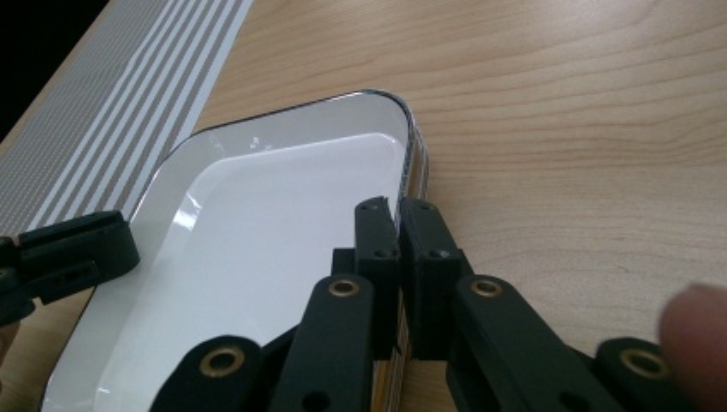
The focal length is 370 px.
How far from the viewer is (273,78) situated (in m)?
0.249

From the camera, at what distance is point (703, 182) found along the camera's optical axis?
118 millimetres

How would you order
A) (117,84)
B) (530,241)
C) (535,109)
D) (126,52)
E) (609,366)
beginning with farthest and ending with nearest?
(126,52) → (117,84) → (535,109) → (530,241) → (609,366)

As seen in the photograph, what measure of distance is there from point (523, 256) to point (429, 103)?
0.088 metres

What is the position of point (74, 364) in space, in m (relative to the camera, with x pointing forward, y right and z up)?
(0.163, -0.127, -0.070)

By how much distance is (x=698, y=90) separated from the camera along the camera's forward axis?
5.20 inches

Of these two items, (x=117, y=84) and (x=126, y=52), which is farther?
(x=126, y=52)

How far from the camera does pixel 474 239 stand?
0.457 ft

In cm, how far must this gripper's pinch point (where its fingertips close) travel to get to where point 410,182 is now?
1.8

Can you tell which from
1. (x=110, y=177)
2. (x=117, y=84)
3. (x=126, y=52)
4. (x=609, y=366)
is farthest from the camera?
(x=126, y=52)

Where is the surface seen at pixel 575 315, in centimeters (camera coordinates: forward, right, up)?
(11.4, 6.6, -3.3)

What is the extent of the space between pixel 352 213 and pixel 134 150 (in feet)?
0.701

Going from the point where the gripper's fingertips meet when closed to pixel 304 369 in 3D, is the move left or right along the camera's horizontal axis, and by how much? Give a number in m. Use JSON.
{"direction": "left", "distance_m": 0.017}

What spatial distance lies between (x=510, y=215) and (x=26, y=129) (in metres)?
0.537

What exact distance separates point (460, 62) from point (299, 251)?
12.2 cm

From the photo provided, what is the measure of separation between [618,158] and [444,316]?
0.331 feet

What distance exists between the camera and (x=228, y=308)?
163 mm

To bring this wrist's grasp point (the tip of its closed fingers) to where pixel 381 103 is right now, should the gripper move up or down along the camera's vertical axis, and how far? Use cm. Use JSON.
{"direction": "up", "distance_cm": 5.2}

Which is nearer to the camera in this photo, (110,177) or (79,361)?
(79,361)

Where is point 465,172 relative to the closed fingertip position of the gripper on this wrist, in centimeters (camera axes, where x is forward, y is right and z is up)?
(4.2, 3.4, 2.3)

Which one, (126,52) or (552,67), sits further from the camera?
(126,52)

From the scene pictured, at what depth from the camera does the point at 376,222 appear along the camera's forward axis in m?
0.091

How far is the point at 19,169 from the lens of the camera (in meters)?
0.378

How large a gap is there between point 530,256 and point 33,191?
415 mm

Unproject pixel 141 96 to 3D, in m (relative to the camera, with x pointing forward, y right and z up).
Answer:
(0.325, -0.194, 0.097)

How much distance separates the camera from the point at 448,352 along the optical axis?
78 millimetres

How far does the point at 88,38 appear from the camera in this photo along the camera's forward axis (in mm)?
493
